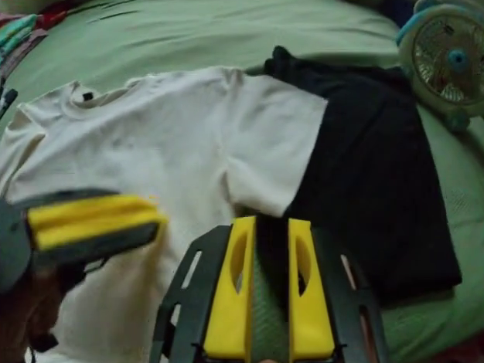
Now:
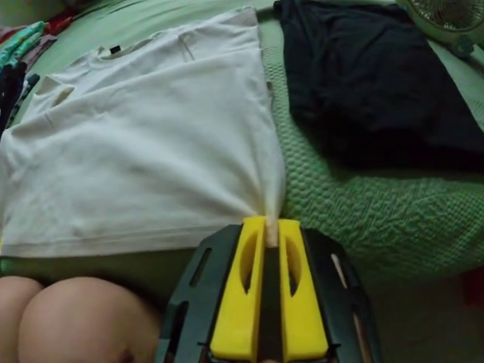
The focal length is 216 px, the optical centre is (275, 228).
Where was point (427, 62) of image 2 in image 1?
[418, 154]
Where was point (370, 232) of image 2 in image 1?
hidden
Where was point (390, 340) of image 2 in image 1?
out of view
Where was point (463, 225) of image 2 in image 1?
[410, 338]
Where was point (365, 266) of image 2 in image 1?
out of view
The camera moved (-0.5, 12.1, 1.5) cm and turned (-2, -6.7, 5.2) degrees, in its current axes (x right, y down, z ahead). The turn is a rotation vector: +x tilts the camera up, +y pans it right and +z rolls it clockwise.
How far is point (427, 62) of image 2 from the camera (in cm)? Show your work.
In image 1: (418, 154)
Lens distortion: too large to triangulate
Estimated depth ~ 23.4 cm
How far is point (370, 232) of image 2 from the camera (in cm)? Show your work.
In image 1: hidden, so can't triangulate
Estimated depth ~ 18.0 cm
